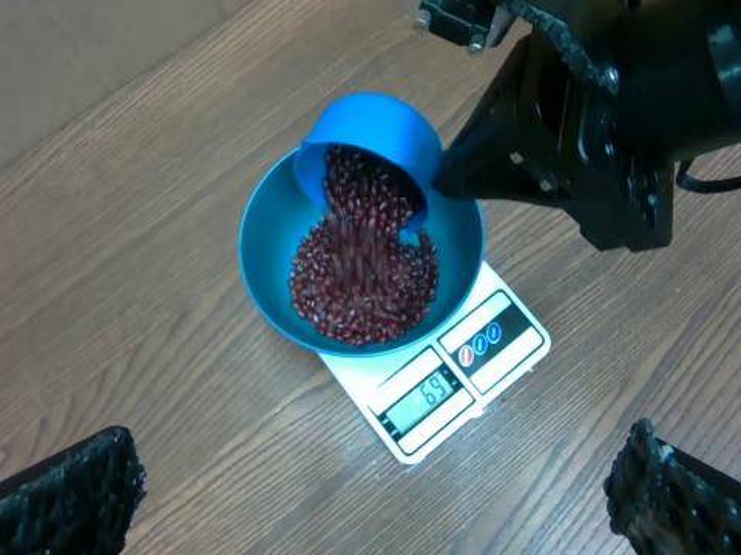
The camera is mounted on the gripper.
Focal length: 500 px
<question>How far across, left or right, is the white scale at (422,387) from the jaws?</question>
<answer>Maybe 1.1 inches right.</answer>
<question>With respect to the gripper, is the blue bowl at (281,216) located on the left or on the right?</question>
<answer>Hmm, left.</answer>
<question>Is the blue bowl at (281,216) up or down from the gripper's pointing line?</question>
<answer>The gripper should go down.</answer>
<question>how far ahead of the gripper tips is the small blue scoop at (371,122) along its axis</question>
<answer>8.0 inches along the approach axis.</answer>
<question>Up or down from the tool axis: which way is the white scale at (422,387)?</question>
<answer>You'd move down.</answer>
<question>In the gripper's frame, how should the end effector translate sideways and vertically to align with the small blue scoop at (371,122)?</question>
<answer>You'd move 0.3 inches left and 1.2 inches up.</answer>
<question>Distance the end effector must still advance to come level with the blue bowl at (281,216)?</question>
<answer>Roughly 11.5 inches.</answer>
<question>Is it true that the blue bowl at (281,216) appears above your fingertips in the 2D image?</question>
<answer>Yes.</answer>
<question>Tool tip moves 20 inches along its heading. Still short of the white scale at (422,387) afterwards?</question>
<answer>no</answer>
